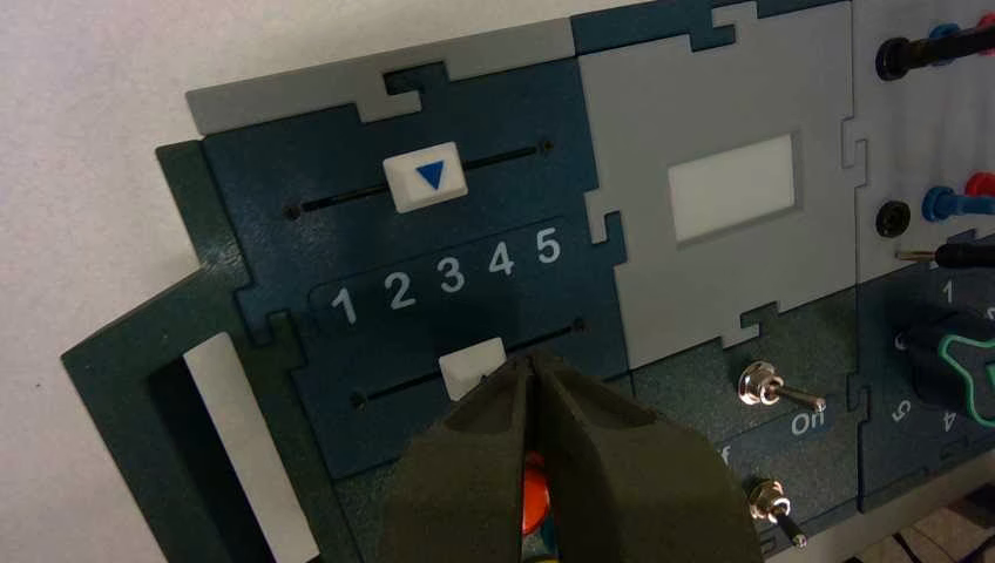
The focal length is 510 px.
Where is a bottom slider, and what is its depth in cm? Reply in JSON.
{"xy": [473, 367], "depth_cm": 15.0}
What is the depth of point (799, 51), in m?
0.162
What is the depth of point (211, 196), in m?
0.122
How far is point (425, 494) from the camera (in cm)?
7.1
